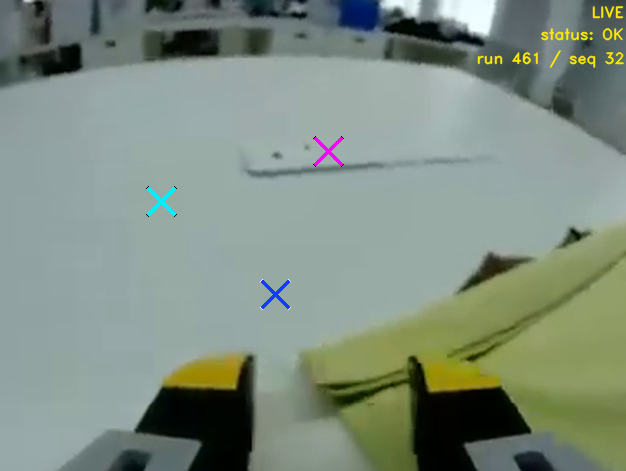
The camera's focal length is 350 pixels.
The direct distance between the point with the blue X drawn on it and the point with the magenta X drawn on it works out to 192 millimeters.
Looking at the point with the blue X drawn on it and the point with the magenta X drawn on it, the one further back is the point with the magenta X drawn on it.
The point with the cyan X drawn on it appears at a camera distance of 252 millimeters.
